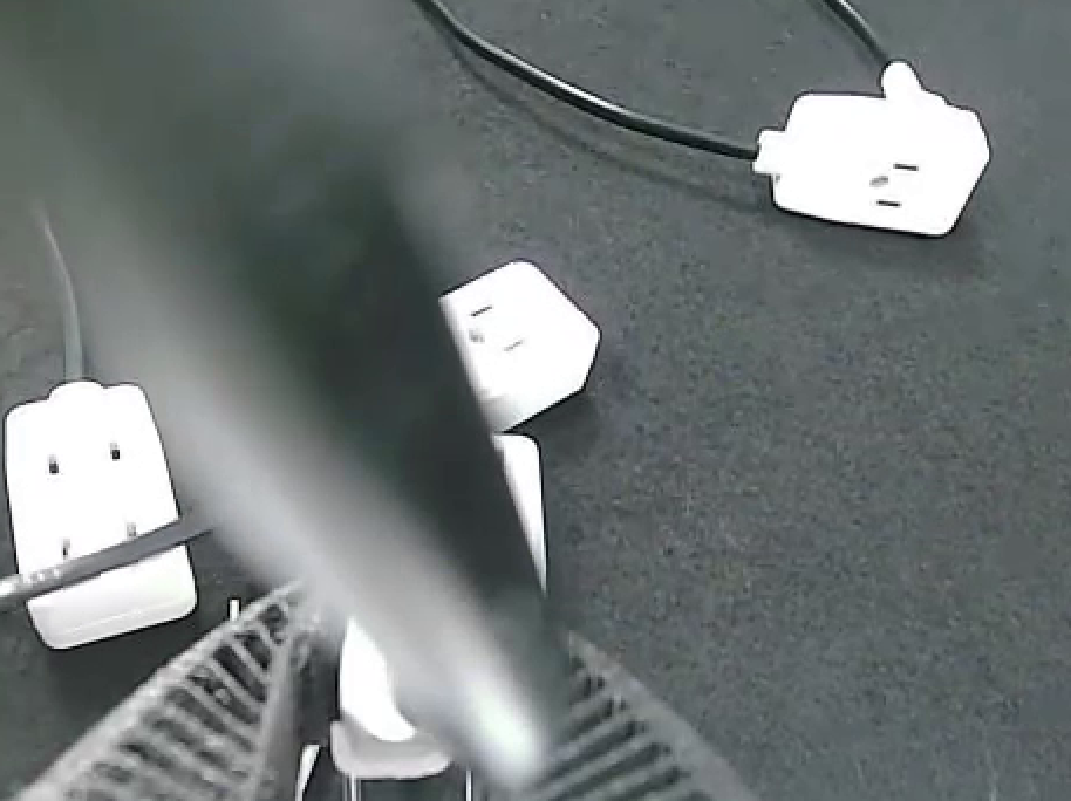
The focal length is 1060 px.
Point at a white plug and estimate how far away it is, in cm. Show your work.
Pixel: (894, 160)
Endpoints: (783, 130), (987, 159)
Apparent span = √((987 − 783)² + (159 − 130)²) = 206 px
Real span ≈ 5.0 cm
Depth = focal length × real span / apparent span = 1060 × 5.0 / 206 = 25.7 cm
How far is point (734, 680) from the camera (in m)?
0.206
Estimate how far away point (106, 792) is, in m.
0.087
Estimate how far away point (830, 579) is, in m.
0.218
